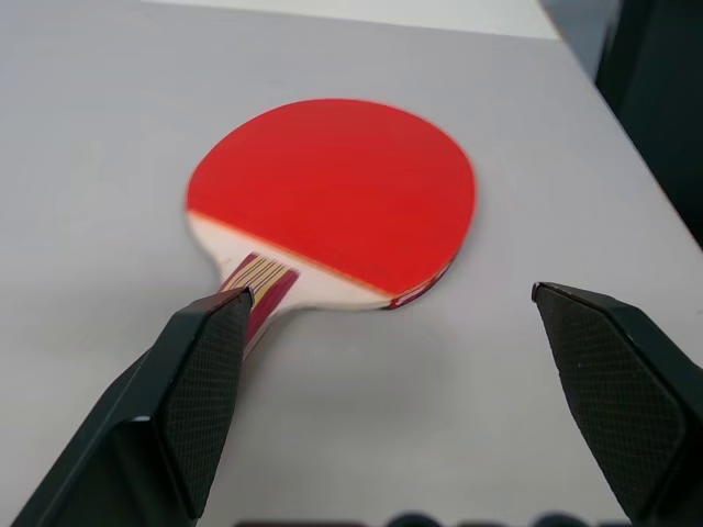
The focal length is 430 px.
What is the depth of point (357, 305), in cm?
19.3
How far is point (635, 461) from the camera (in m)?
0.069
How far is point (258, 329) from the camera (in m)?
0.182
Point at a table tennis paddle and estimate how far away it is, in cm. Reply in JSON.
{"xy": [331, 233], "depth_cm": 21.6}
